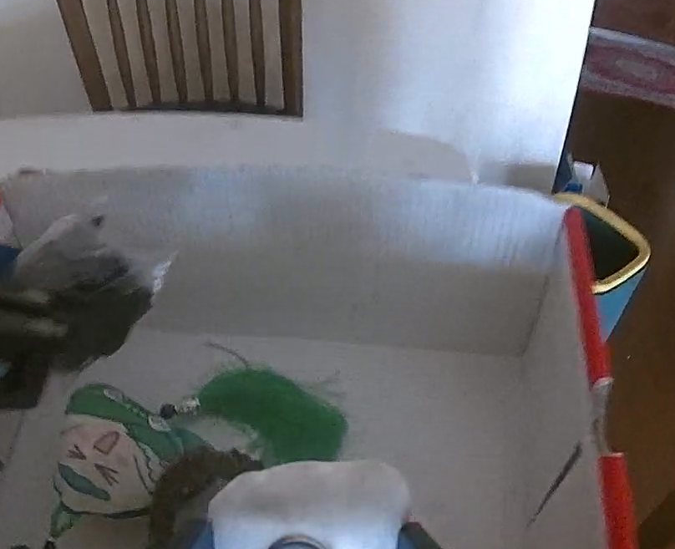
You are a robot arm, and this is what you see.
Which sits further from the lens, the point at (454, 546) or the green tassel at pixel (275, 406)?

The green tassel at pixel (275, 406)

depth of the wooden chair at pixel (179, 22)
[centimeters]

Approx. 108.2 cm

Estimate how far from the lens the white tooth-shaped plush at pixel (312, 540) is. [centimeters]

Approx. 12.4 cm

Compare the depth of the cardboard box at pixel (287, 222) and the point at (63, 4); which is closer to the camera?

The cardboard box at pixel (287, 222)

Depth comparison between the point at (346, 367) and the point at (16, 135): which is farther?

The point at (16, 135)

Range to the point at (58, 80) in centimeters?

Approx. 124.6 cm

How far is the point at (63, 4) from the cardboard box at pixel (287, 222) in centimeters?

Approx. 97.1 cm

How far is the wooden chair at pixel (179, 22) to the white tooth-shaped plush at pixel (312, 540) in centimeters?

Approx. 113.7 cm

